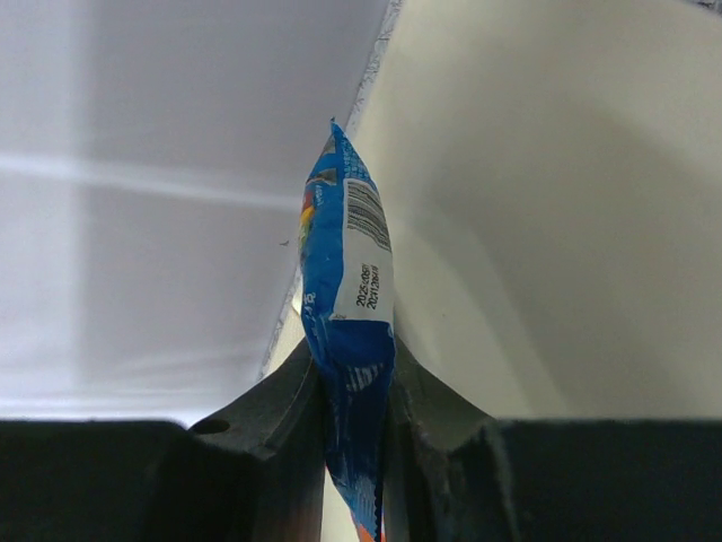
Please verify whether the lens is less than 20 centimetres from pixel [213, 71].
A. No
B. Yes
A. No
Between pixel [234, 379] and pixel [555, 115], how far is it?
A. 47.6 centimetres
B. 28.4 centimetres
A. 47.6 centimetres
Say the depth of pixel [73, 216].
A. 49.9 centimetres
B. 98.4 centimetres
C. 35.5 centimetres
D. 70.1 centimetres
C. 35.5 centimetres
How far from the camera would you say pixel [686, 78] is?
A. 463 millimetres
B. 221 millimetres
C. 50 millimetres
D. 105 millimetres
D. 105 millimetres
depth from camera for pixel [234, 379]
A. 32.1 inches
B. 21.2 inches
B. 21.2 inches
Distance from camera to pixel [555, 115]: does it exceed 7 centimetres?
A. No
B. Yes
B. Yes
